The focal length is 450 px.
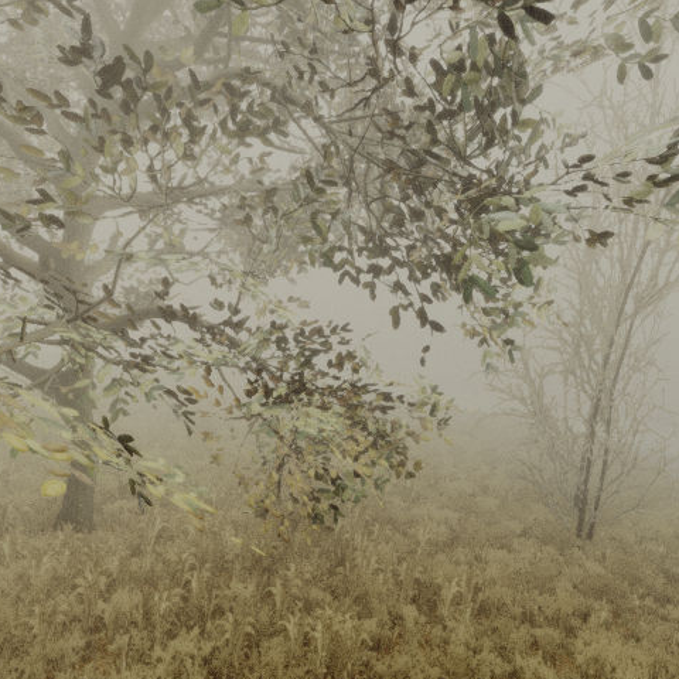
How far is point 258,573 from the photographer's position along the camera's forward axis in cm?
632

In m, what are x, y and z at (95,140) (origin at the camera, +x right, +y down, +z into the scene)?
(-2.10, -1.70, 4.14)

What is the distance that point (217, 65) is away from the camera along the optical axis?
7.30 meters

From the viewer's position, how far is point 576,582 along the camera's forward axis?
7.58 meters

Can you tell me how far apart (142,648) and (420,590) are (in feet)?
12.6

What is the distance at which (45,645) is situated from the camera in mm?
4525

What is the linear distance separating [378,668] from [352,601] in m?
1.49

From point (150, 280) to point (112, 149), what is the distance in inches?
297

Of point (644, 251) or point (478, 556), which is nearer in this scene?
point (644, 251)

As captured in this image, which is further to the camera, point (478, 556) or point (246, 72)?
point (478, 556)

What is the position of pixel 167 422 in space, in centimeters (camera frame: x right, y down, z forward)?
(-618, 307, 1637)

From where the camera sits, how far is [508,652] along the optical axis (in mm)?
5378

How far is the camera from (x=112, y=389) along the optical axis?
5.43 m

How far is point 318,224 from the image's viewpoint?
4472mm

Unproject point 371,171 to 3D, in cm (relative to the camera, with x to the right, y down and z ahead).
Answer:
(41, -206, 583)

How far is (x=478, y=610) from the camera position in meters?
6.55

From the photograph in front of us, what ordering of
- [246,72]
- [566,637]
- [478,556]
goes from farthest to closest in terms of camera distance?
[478,556] > [566,637] > [246,72]

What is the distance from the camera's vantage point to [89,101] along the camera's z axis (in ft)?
13.3

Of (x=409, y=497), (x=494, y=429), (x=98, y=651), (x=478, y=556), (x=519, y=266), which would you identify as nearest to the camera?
(x=519, y=266)

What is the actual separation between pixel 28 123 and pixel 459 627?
7.23 meters

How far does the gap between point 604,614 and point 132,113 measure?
856cm

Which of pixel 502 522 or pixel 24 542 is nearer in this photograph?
pixel 24 542

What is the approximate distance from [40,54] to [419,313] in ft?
20.7
